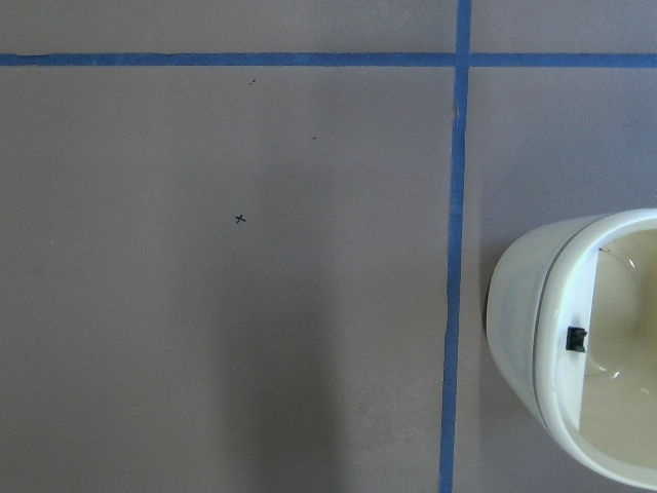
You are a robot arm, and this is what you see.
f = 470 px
Question: Where along the depth axis is the surface at (145, 332), counting from the camera, in cm?
Answer: 38.1

Question: What is the depth value of the surface at (107, 194), in cm?
Answer: 38.1

Question: I'd like the distance from the camera to the surface at (419, 298). In cm, please.
Answer: 36.5

Question: What's the camera depth reading for the surface at (634, 160), in cm?
Answer: 35.1

Question: What depth does the camera see the surface at (301, 206) at, in cm?
Answer: 37.0

Question: How far is it from the surface at (419, 298) over to the surface at (301, 206), in cm?
Answer: 11.5

